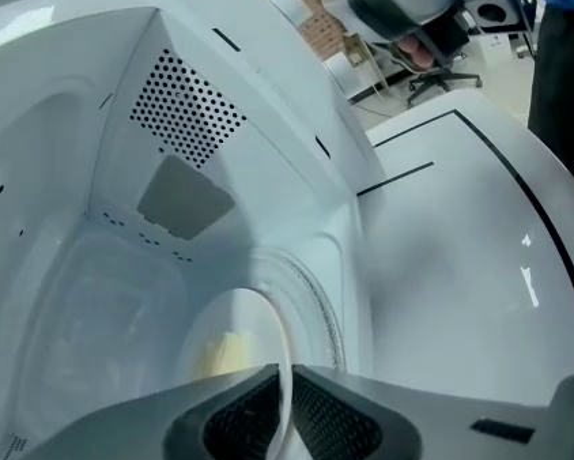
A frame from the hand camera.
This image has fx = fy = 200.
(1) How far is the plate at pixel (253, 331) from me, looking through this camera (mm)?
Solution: 144 millimetres
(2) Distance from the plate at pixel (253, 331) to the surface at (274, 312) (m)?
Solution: 0.025 metres
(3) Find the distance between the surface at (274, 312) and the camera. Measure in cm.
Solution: 14.1 centimetres
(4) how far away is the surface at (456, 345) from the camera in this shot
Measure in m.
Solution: 0.093 metres
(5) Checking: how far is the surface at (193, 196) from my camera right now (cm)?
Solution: 17.2 centimetres
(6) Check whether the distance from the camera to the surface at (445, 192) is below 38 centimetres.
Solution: yes
